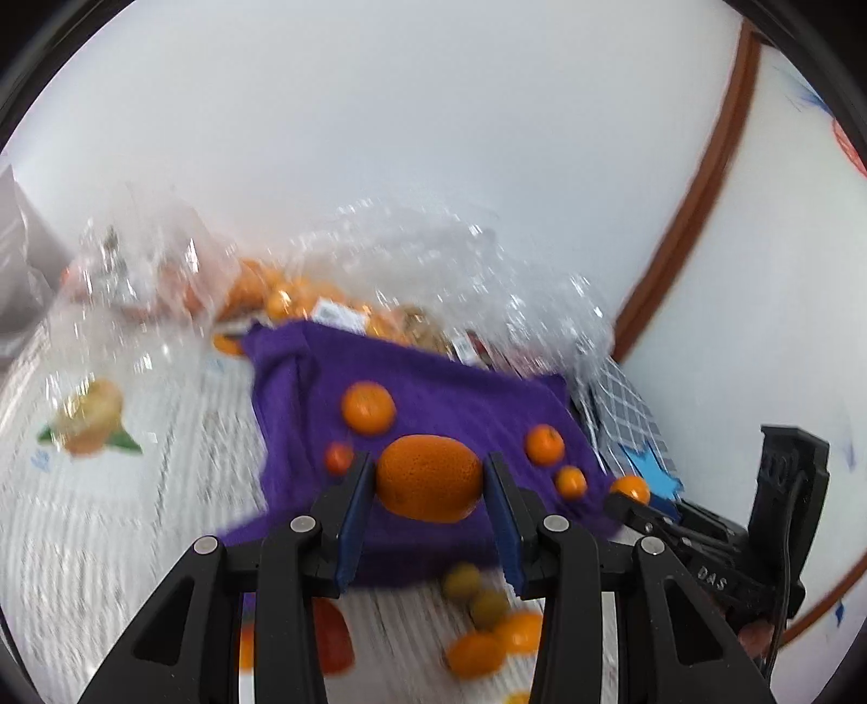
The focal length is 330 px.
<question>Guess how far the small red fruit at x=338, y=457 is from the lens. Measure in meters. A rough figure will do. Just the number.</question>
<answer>0.21</answer>
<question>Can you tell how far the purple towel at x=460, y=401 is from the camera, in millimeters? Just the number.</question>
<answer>365</answer>
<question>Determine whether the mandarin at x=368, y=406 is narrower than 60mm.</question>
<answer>Yes.</answer>
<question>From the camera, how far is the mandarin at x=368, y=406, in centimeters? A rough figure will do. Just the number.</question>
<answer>25</answer>
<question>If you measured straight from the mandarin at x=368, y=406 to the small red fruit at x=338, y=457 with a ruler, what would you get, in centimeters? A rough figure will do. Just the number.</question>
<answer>5</answer>
